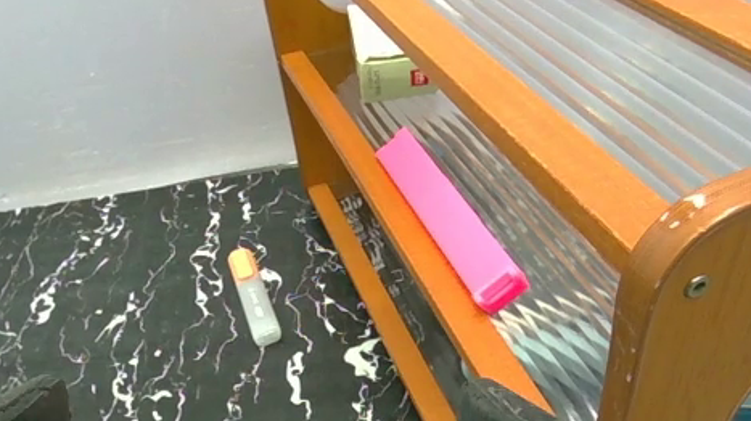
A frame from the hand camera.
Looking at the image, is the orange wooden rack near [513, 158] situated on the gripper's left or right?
right
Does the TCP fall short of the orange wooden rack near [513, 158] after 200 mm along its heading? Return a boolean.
false
